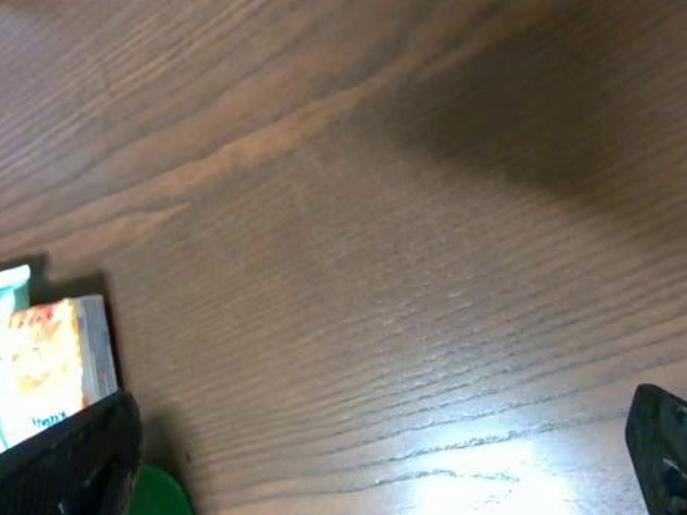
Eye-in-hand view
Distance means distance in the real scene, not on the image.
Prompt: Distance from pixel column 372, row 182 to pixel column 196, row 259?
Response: 10.8 cm

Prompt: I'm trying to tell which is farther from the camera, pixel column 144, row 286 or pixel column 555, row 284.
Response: pixel column 144, row 286

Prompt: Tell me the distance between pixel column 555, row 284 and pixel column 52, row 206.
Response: 29.8 cm

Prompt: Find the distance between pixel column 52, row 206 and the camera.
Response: 31.2 cm

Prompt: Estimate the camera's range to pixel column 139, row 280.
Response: 28.3 cm

